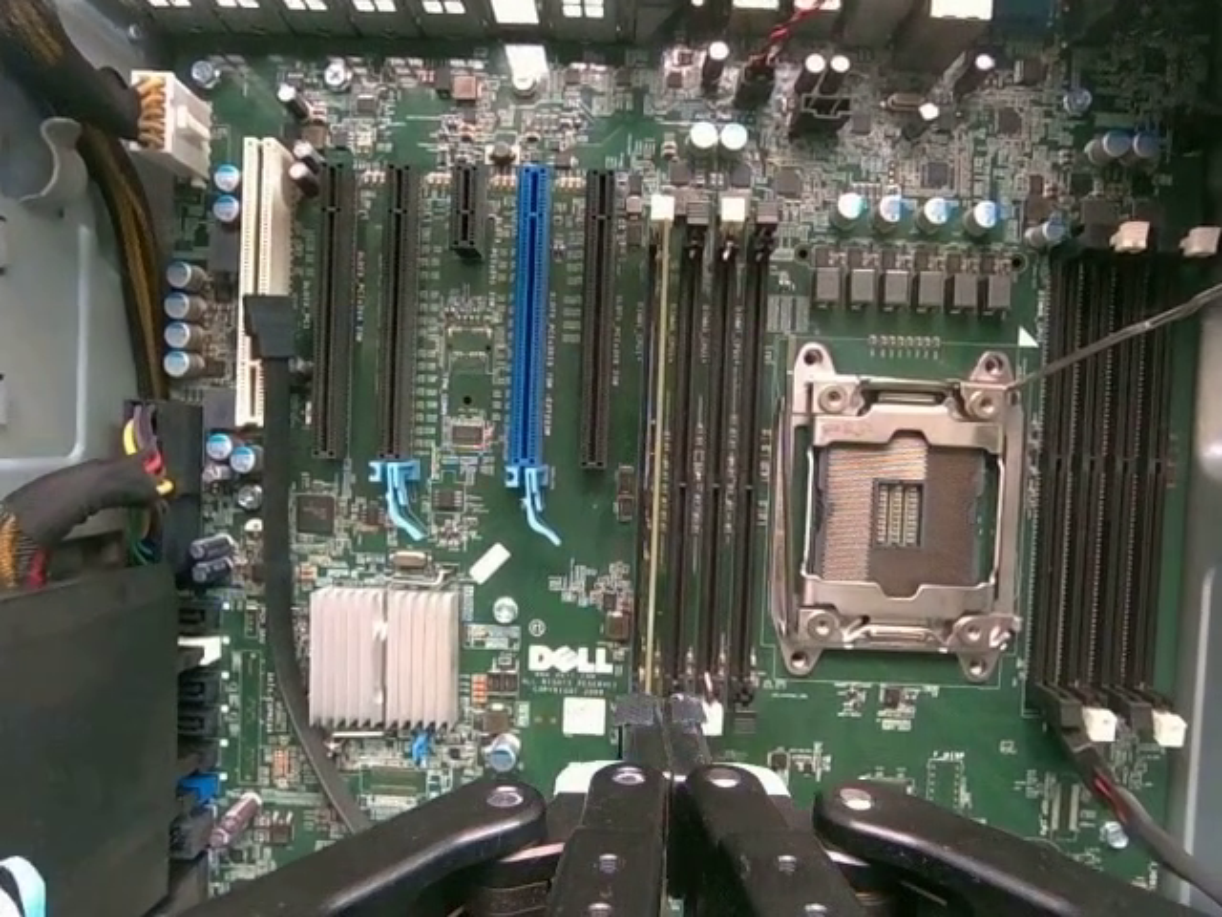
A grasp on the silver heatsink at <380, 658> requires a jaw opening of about 1.8in.
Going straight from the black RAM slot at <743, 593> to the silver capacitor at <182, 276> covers 7.8in.
